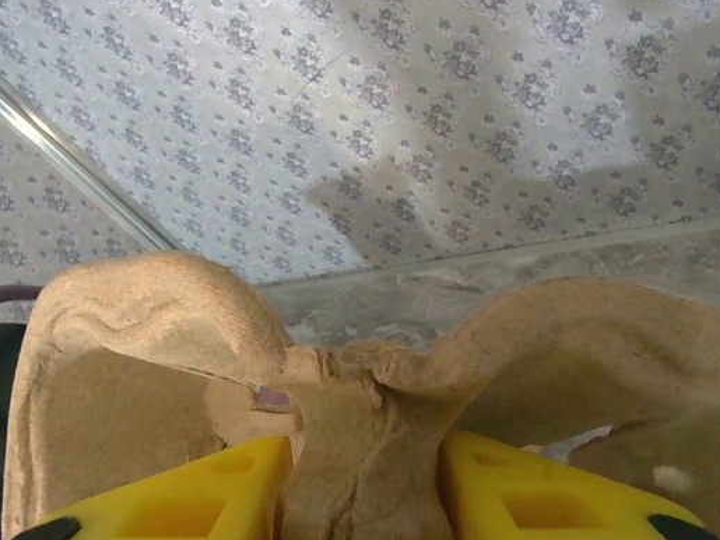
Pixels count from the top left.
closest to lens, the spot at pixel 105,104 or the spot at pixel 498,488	the spot at pixel 498,488
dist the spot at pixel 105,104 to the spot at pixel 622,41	0.70 m
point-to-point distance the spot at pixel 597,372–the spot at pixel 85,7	0.78 m
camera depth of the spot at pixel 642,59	0.55 m
